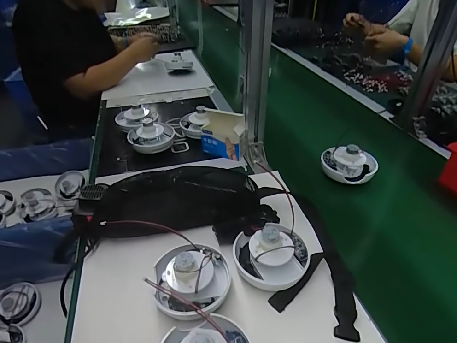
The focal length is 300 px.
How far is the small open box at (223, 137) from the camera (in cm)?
68.9
